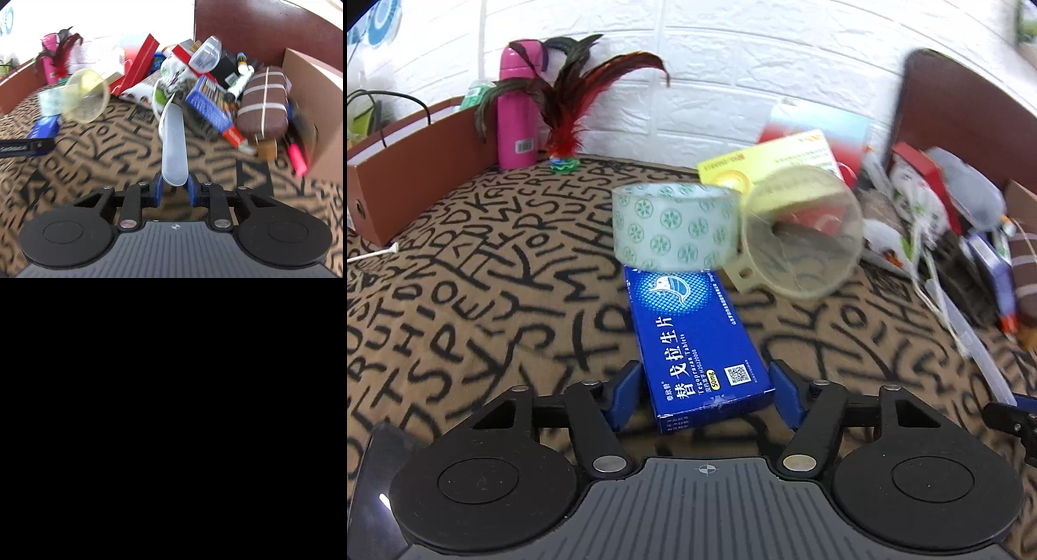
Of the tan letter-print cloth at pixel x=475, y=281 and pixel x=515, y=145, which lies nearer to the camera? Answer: The tan letter-print cloth at pixel x=475, y=281
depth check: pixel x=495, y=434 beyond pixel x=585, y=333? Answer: No
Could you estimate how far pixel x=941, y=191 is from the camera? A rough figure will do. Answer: 9 inches
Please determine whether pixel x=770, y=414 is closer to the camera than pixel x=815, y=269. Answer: Yes
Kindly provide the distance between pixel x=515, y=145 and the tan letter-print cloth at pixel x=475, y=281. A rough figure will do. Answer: 11 inches
